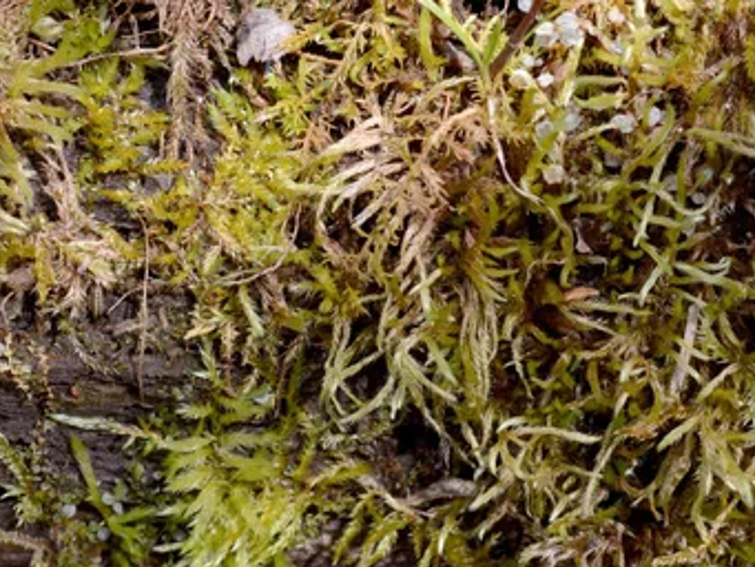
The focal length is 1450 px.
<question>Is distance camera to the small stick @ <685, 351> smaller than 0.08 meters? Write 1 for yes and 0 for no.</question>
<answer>0</answer>
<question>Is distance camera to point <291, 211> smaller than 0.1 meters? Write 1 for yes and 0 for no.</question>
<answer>0</answer>
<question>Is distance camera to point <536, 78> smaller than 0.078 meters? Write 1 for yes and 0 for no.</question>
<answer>0</answer>
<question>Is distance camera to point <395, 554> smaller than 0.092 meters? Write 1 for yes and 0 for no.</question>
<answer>0</answer>
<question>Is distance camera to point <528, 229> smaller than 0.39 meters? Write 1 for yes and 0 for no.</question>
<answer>1</answer>
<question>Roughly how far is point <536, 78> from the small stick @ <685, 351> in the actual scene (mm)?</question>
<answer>40</answer>
